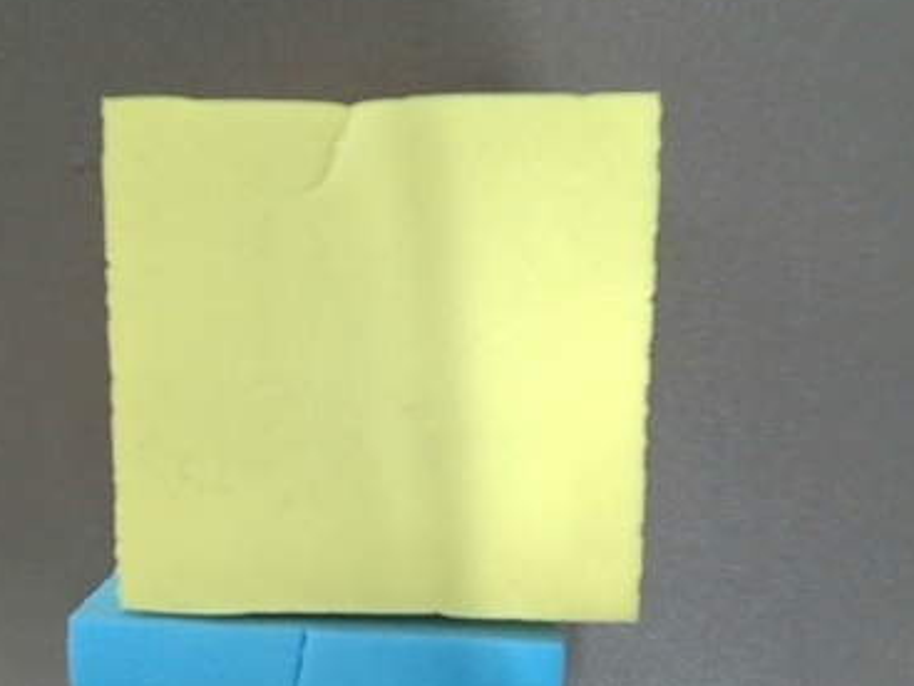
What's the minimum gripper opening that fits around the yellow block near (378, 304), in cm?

5.9 cm

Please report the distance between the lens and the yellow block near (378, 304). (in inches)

4.2 in

